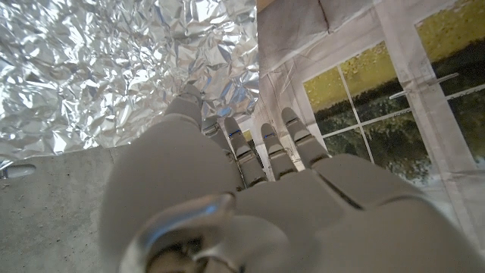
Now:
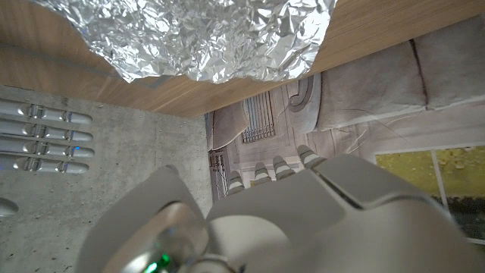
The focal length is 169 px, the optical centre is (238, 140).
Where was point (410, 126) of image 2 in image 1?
[321, 50]
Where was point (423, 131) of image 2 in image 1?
[329, 52]
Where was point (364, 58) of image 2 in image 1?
[278, 0]
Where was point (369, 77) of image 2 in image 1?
[285, 17]
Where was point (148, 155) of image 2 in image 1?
[103, 157]
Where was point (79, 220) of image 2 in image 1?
[43, 243]
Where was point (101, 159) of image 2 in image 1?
[46, 175]
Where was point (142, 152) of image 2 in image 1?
[94, 155]
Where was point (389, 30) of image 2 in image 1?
out of view
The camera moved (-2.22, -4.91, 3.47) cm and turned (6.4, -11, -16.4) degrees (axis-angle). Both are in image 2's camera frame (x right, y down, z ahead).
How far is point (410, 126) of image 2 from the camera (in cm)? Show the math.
Same point in image 1: (321, 50)
Lens distortion: small, but non-square pixels can throw off triangulation
Depth ≈ 30.0 cm
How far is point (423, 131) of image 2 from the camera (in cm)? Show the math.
Same point in image 1: (329, 52)
Lens distortion: small, but non-square pixels can throw off triangulation
Depth ≈ 28.8 cm
